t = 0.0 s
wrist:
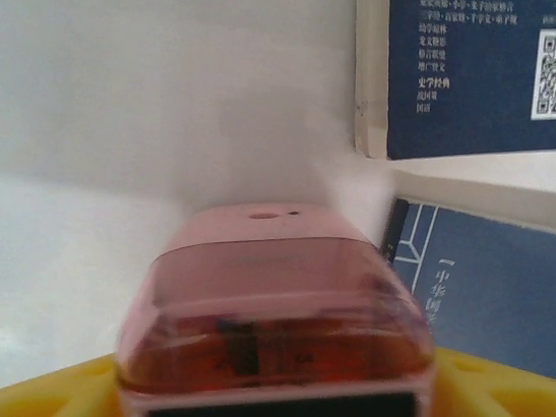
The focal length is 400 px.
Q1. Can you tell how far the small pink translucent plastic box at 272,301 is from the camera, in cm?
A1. 6.4

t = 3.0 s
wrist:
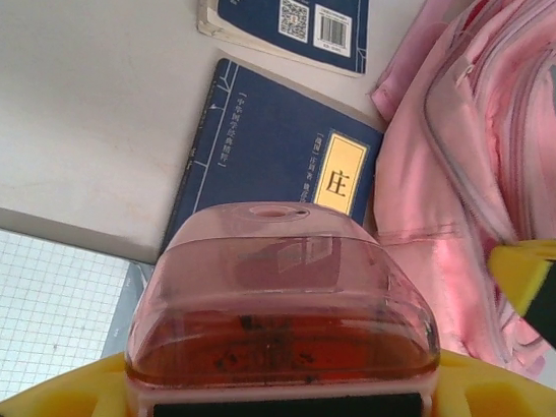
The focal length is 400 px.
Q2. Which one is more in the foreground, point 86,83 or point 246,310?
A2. point 246,310

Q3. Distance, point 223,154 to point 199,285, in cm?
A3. 18.7

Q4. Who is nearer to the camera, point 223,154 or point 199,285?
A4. point 199,285

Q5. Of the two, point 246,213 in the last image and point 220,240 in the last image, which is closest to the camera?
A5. point 220,240 in the last image

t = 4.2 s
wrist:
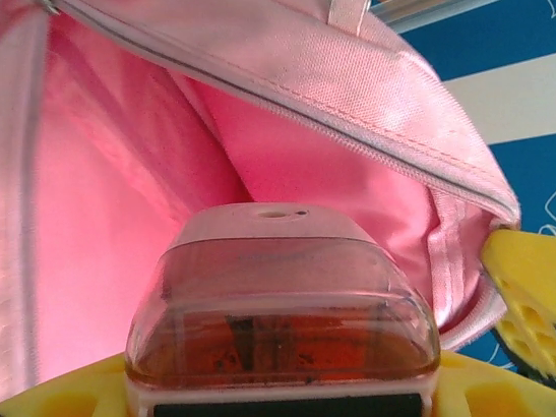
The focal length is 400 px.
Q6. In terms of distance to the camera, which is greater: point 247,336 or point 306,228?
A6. point 306,228

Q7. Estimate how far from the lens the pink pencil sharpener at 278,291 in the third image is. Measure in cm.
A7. 6.5

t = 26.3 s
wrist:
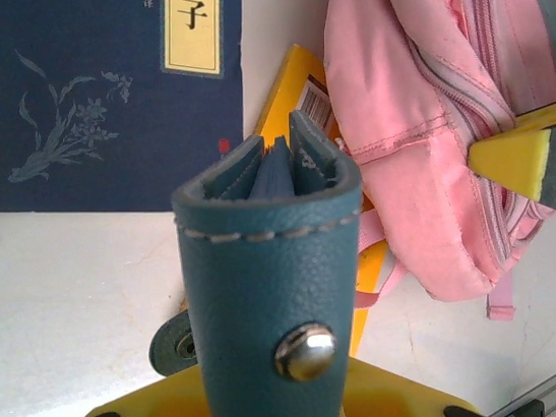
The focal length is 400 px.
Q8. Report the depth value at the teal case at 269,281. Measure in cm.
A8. 4.3

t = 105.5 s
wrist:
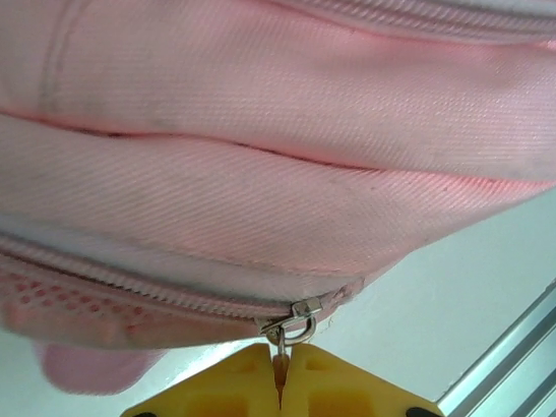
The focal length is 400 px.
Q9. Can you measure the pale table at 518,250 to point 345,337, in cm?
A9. 10.6

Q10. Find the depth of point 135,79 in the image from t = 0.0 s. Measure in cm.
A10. 12.3

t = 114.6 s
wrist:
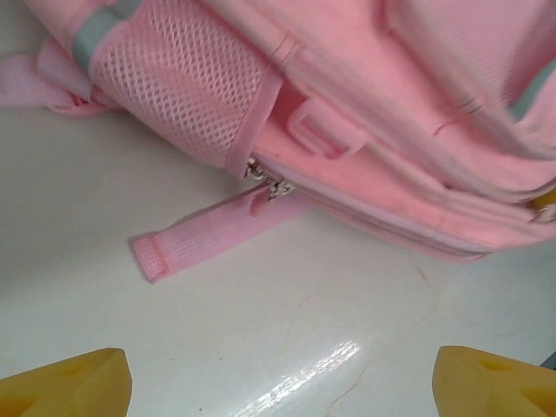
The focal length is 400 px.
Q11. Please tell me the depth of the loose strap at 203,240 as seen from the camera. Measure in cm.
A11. 24.0

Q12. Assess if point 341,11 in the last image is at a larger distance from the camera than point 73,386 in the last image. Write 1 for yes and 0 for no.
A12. 1

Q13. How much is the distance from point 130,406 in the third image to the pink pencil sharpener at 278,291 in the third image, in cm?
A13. 2.9

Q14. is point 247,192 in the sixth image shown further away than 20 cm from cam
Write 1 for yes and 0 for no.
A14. 1

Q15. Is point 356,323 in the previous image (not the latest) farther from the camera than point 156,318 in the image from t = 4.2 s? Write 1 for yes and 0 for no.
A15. 1

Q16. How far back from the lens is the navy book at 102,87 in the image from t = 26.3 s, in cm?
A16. 20.7

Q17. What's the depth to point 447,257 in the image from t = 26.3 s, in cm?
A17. 23.9

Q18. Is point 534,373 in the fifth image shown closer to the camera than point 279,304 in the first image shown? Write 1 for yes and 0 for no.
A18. 0

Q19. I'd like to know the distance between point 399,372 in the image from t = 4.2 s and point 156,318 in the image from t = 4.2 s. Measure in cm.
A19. 4.0

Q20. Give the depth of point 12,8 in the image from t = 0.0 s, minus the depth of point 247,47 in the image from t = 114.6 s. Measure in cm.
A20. -5.9

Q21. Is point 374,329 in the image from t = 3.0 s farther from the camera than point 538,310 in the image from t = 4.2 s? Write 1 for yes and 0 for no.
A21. 0

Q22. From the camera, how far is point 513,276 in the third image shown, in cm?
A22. 15.0

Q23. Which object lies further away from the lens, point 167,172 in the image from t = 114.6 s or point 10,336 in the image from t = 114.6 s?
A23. point 167,172 in the image from t = 114.6 s

